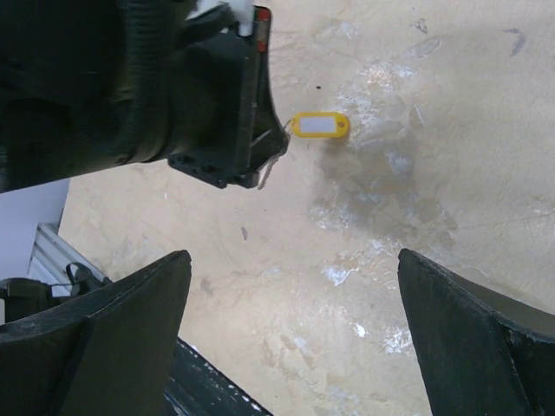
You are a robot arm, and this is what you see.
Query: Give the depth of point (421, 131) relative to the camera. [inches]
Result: Around 10.8 inches
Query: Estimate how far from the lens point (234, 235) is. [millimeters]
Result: Around 388 millimeters
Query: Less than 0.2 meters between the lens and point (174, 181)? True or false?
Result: False
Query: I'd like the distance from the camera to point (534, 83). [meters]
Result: Around 0.230 meters
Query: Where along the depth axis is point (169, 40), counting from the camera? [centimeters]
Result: Around 12.1 centimeters
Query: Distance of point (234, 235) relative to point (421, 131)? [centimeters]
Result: Around 20.6 centimeters
